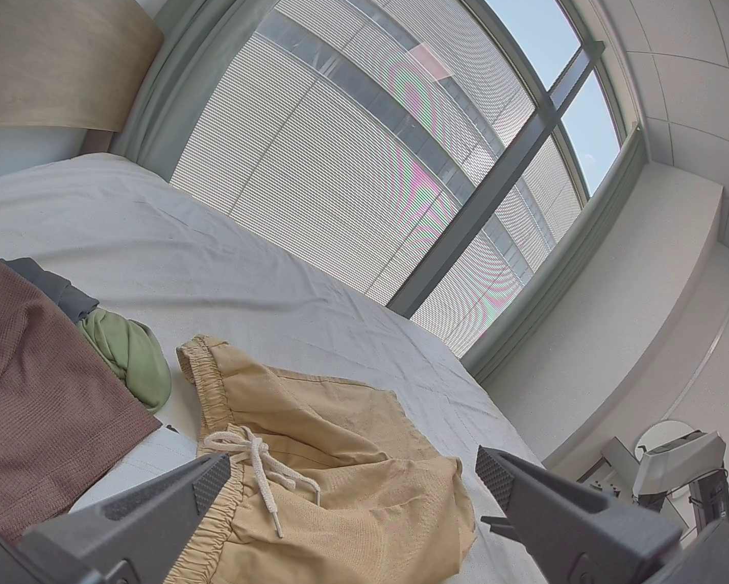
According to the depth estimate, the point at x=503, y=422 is 39.8 in from the camera.
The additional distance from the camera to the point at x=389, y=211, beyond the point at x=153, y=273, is 38.5 in.
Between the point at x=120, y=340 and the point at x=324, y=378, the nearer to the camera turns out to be the point at x=120, y=340.
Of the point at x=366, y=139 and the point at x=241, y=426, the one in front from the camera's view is the point at x=241, y=426.
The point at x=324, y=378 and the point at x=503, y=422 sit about 38.3 in from each other.
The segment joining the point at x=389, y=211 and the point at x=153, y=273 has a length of 45.5 in.
